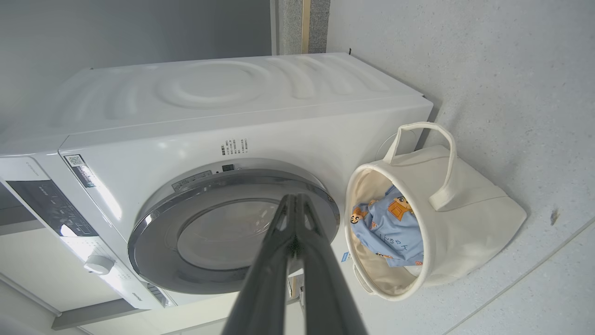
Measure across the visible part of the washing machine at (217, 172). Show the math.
True size ≈ 68.6 cm
Edges: (209, 60), (227, 293)
Size in pixels = sqrt((227 - 209)^2 + (293 - 60)^2) = 234 px
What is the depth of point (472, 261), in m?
0.427
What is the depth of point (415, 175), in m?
0.416
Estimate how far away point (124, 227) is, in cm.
47.7
